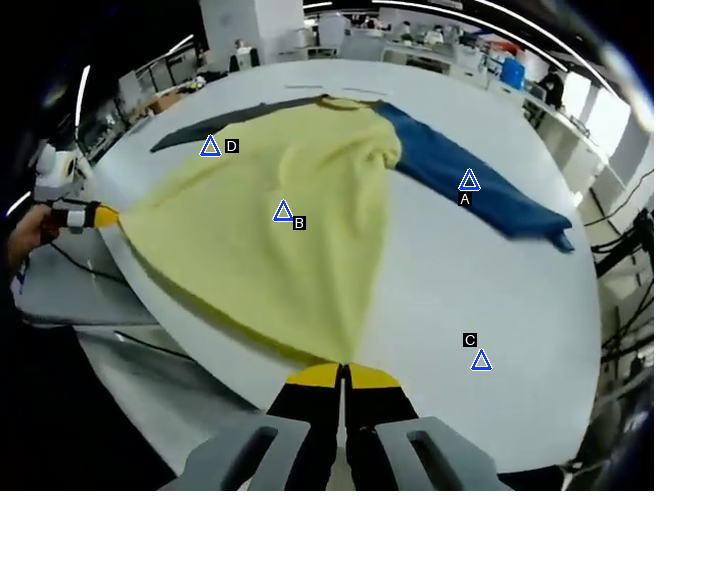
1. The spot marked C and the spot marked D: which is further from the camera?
The spot marked D.
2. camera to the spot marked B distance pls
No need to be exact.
About 20 centimeters.
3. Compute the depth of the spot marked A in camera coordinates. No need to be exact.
About 21 centimeters.
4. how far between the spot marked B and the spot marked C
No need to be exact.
About 21 centimeters.
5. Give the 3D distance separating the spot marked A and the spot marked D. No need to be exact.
About 40 centimeters.
